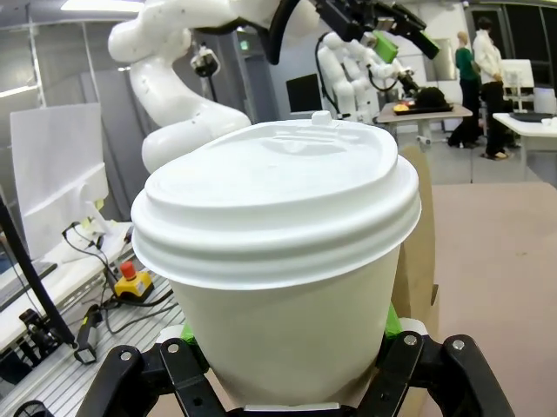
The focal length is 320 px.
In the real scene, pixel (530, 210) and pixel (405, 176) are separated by six hundred two millimetres, point to point.
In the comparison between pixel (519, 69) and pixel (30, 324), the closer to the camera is pixel (30, 324).
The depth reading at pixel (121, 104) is three thousand one hundred ninety-five millimetres.
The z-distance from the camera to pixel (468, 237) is four hundred sixty-three millimetres.
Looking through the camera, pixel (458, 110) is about one thousand six hundred fifty millimetres away.
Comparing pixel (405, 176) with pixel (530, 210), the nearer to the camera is pixel (405, 176).
